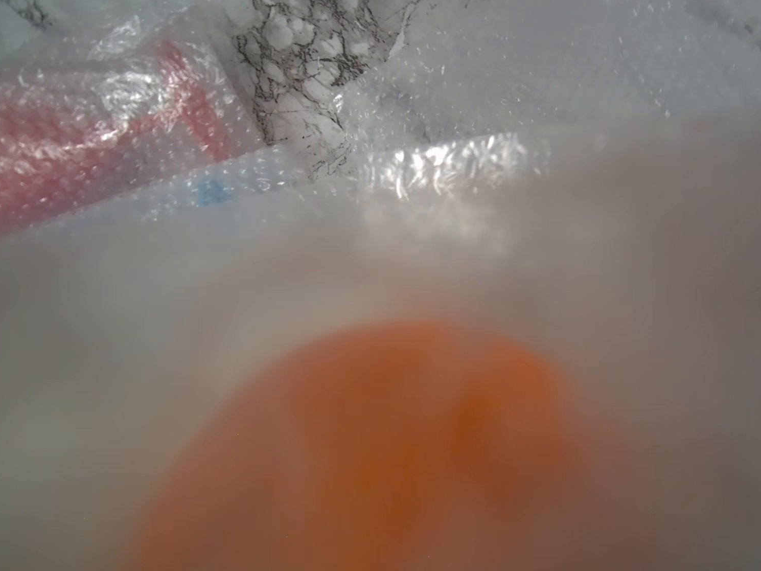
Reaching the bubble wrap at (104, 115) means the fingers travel 15.9 centimetres to the left, 7.6 centimetres up and 12.9 centimetres forward.
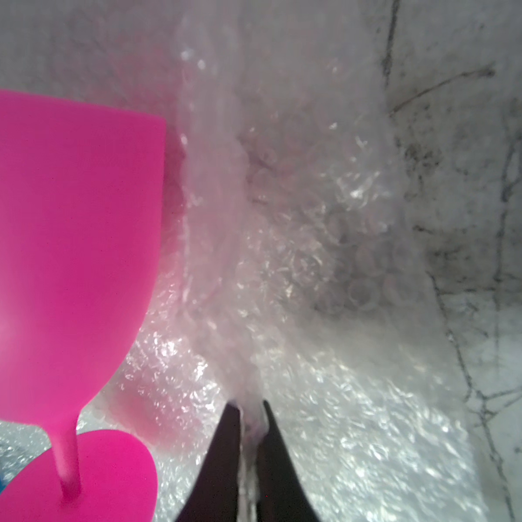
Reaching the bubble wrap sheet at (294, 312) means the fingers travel 1.8 centimetres to the right, 1.7 centimetres up and 3.2 centimetres forward.
